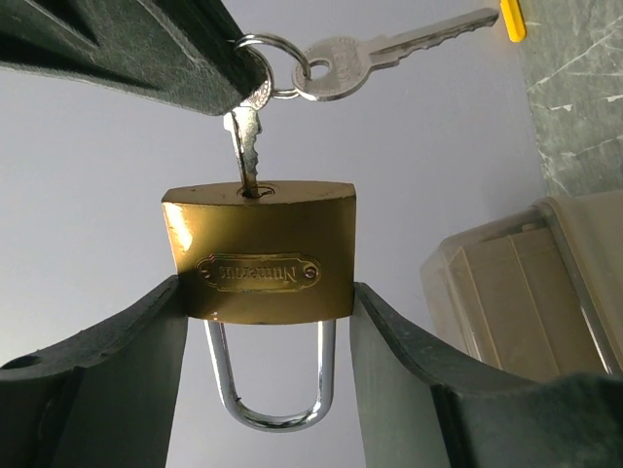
Now determine: the spot at pixel (94, 374) or the spot at pixel (58, 269), which is farther from the camera?
spot at pixel (58, 269)

Which one is closer to the lens, the spot at pixel (157, 451) or the spot at pixel (68, 323), in this image?
spot at pixel (157, 451)

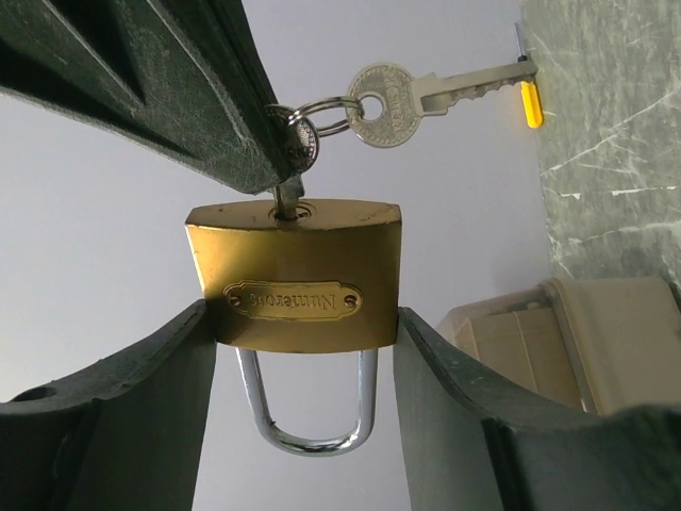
Now determine: the spot at pixel (51, 343) or the spot at pixel (407, 366), which is farther from the camera?
spot at pixel (51, 343)

Which one is closer to the lens, the spot at pixel (463, 150) or the spot at pixel (638, 139), in this image?
spot at pixel (638, 139)

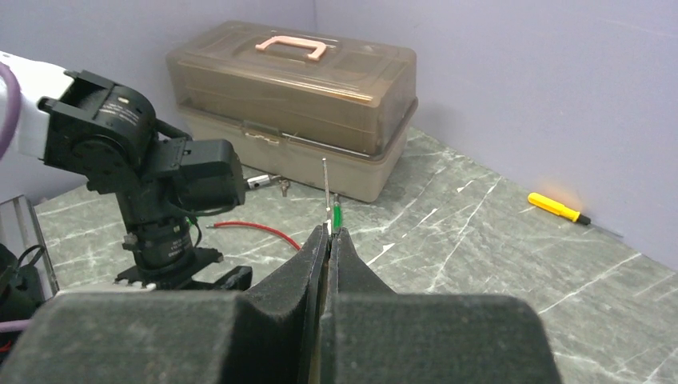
Now determine: the spot at pixel (466, 154) or the spot at pixel (319, 58), which is farther from the camera?
spot at pixel (466, 154)

Which one is closer to the lens, the spot at pixel (656, 150) or the spot at pixel (77, 30), in this image?
spot at pixel (656, 150)

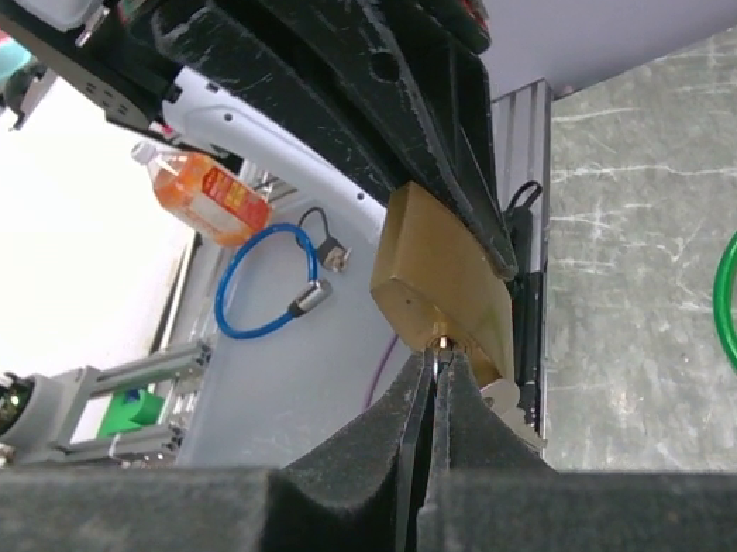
Now determine: the spot at pixel (633, 11) or the spot at pixel (685, 465), which is farther from the camera?
spot at pixel (633, 11)

Which one is closer to the lens, the spot at pixel (171, 416) or the spot at pixel (88, 79), in this image?
spot at pixel (88, 79)

